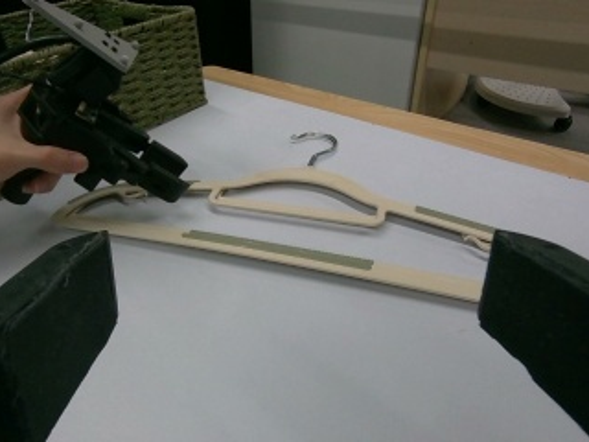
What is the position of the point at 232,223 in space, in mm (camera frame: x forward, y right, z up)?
(343, -54, -2)

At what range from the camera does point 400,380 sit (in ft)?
0.759

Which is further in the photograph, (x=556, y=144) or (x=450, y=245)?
(x=556, y=144)

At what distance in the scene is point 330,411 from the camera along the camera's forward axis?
0.217 metres

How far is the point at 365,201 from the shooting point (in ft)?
1.175

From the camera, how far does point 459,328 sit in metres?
0.258

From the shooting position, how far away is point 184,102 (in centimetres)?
51.8

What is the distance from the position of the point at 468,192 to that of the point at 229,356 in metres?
0.257

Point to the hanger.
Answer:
[295,210]

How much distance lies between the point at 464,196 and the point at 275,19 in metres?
1.537

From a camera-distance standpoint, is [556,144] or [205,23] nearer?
[205,23]

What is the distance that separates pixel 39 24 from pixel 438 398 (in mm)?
681

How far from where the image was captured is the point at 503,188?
373 mm

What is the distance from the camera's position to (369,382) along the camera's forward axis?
23.1 cm

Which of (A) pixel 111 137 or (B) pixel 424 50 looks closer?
(A) pixel 111 137

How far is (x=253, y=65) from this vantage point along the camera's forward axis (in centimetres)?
182.7

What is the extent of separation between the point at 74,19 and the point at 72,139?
88 millimetres

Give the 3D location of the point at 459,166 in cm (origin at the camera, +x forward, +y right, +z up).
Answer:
(40.4, 15.9, 5.3)
